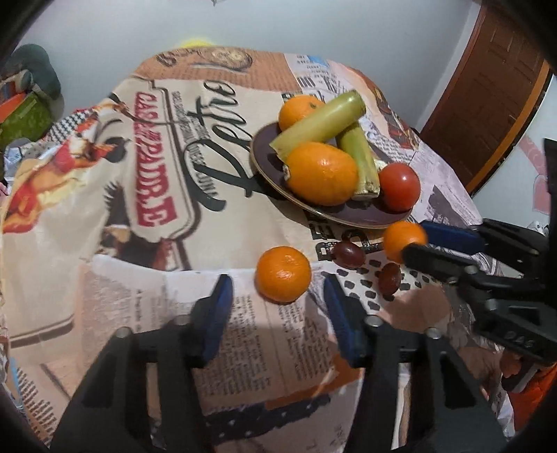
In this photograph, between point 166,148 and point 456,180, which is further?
point 456,180

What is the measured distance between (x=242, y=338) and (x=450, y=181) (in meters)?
0.434

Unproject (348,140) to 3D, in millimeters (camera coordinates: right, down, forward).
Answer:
(73, -88, 203)

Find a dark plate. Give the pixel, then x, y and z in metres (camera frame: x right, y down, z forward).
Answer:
[362,217], at (0.077, -0.007, 0.187)

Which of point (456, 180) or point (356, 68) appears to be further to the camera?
point (356, 68)

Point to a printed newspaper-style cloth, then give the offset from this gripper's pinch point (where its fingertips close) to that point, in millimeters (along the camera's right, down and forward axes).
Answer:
(146, 167), offset (-134, -93, 51)

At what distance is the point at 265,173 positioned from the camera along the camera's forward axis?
0.182 m

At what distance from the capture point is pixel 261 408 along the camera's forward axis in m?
0.094

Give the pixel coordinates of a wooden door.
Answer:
(487, 91)

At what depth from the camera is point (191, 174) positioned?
0.187m

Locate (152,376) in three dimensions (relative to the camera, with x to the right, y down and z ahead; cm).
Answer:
(-8.3, 10.0, 9.5)

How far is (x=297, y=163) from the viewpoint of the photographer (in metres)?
0.158

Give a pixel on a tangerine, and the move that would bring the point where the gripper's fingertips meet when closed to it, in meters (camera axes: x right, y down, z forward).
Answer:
(400, 237), offset (0.080, -0.026, -0.006)

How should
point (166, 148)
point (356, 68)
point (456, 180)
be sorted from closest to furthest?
1. point (166, 148)
2. point (456, 180)
3. point (356, 68)

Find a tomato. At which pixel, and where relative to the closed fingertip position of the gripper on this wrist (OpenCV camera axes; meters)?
(399, 187), offset (0.113, -0.070, 0.046)

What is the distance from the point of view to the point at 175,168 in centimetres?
18.9

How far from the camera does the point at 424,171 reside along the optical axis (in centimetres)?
29.2

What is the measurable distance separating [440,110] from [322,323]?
91.22 inches

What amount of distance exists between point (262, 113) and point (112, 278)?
0.288 meters

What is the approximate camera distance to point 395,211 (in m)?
0.193

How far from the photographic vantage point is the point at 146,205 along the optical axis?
160 millimetres

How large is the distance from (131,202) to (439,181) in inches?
16.82
